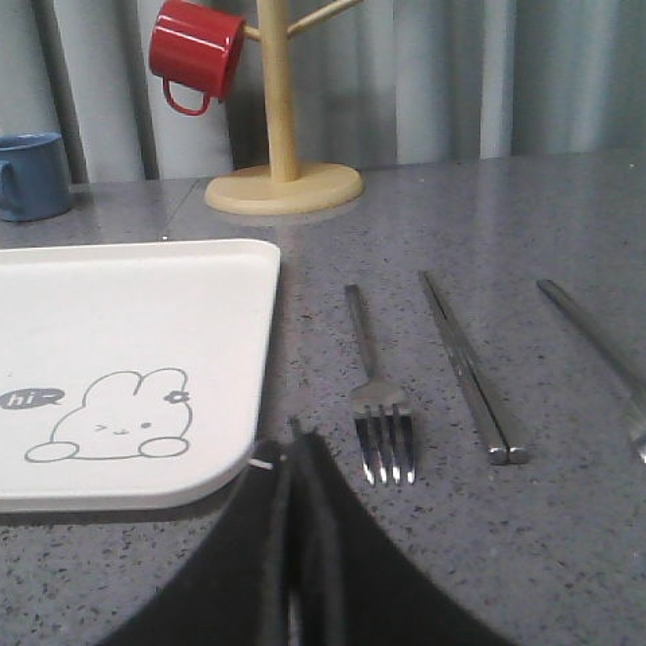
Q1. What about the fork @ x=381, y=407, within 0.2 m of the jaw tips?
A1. Yep

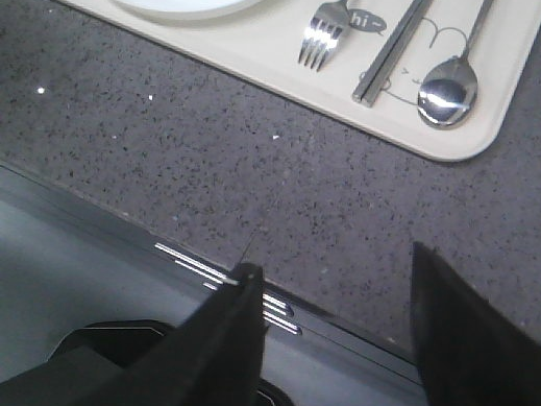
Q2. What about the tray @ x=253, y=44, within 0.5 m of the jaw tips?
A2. Yep

